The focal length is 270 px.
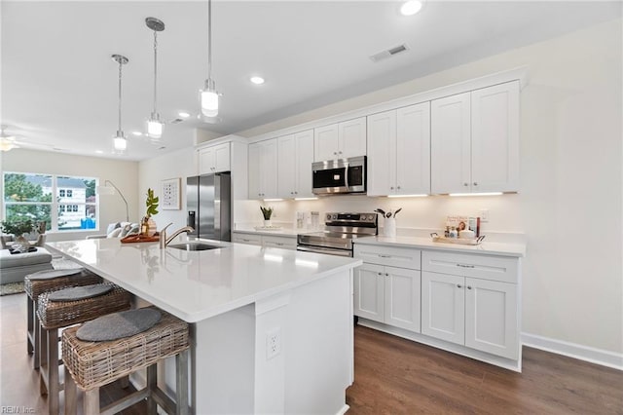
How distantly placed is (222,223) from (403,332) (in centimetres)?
309

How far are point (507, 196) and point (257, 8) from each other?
273 centimetres

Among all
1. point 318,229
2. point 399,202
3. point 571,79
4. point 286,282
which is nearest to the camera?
point 286,282

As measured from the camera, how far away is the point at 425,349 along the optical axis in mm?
2455

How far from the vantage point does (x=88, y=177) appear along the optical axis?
775 centimetres

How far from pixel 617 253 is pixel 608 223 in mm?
244

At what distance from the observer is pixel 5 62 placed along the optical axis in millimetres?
2801

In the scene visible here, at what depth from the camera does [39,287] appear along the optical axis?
1.97m

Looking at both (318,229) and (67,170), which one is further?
(67,170)

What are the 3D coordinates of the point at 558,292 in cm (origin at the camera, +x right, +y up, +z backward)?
(217, -75, -241)

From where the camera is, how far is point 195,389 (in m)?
1.37

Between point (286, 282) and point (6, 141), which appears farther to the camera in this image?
point (6, 141)

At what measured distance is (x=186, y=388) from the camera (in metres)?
1.31

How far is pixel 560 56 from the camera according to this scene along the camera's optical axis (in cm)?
240

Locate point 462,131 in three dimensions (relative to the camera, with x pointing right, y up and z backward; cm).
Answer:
(143, 72, -260)

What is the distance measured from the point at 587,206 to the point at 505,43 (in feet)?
5.25

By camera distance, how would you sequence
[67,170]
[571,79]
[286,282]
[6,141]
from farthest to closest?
1. [67,170]
2. [6,141]
3. [571,79]
4. [286,282]

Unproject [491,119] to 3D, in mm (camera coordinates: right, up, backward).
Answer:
(1602, 786, -2443)

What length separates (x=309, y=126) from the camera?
12.5 ft

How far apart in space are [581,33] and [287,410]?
11.7 feet

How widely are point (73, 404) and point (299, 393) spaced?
3.53 ft

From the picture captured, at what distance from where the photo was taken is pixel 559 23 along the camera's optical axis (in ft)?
7.45

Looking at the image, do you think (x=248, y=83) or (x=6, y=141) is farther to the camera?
(x=6, y=141)
